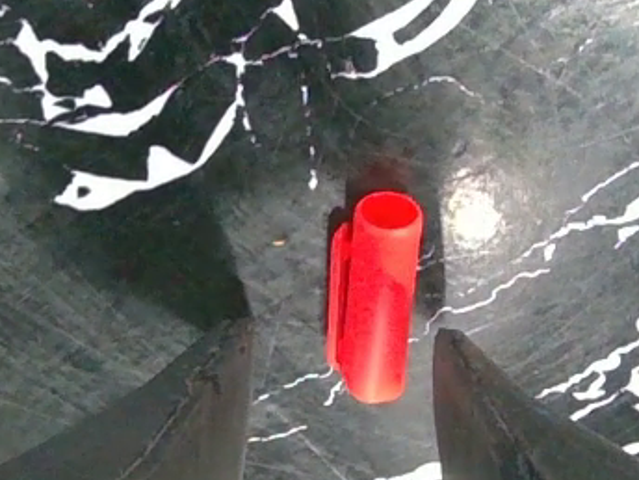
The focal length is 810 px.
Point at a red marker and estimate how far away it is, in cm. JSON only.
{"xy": [372, 240], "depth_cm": 12.7}
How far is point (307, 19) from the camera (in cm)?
11.1
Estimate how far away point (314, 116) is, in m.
0.121
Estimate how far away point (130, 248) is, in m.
0.136
